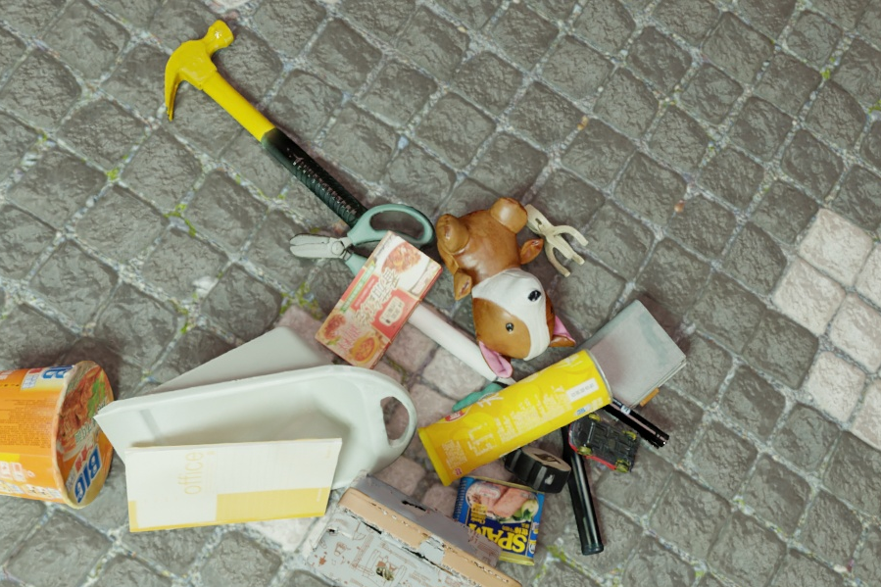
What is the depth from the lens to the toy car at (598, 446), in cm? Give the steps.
Edge pixels: (567, 428), (635, 459)
Actual size across the view ~ 8.9 cm
Size in pixels = sqrt((635 - 567)**2 + (459 - 428)**2) = 75 px
Focal length ~ 900 px
Depth = focal length * actual size / size in pixels = 900 * 8.9 / 75 = 106.8 cm
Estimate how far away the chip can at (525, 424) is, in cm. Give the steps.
Edge pixels: (428, 458), (601, 372)
Actual size across the view ~ 21.5 cm
Size in pixels = sqrt((601 - 428)**2 + (458 - 372)**2) = 193 px
Depth = focal length * actual size / size in pixels = 900 * 21.5 / 193 = 100.3 cm
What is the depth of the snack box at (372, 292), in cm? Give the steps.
Edge pixels: (418, 248), (340, 357)
Actual size across the view ~ 15.4 cm
Size in pixels = sqrt((418 - 340)**2 + (357 - 248)**2) = 134 px
Depth = focal length * actual size / size in pixels = 900 * 15.4 / 134 = 103.4 cm
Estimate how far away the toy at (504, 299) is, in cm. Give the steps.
Edge pixels: (446, 213), (505, 377)
Actual size across the view ~ 20.3 cm
Size in pixels = sqrt((505 - 446)**2 + (377 - 213)**2) = 174 px
Depth = focal length * actual size / size in pixels = 900 * 20.3 / 174 = 105.0 cm
